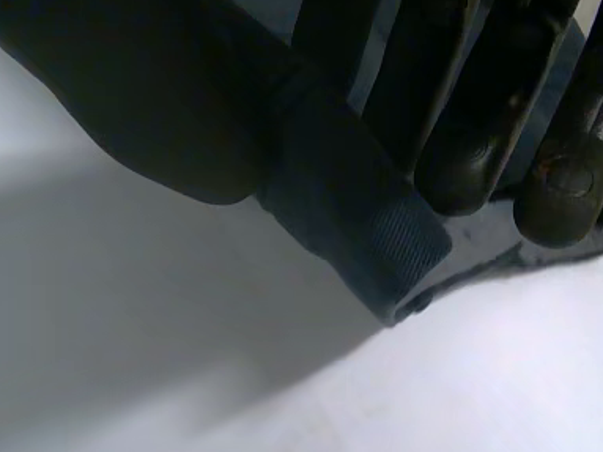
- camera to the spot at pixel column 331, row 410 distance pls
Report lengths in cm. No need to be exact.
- The camera is 21 cm from the spot at pixel column 331, row 410.
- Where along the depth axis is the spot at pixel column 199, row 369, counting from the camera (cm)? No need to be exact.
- 19 cm, roughly.
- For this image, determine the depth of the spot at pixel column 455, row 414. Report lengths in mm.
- Looks like 246 mm.
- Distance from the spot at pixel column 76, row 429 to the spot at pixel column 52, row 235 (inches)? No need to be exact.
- Approximately 2 in.
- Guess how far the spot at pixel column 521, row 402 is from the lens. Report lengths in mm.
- Its depth is about 276 mm.
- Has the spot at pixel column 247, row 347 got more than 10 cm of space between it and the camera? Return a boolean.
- True
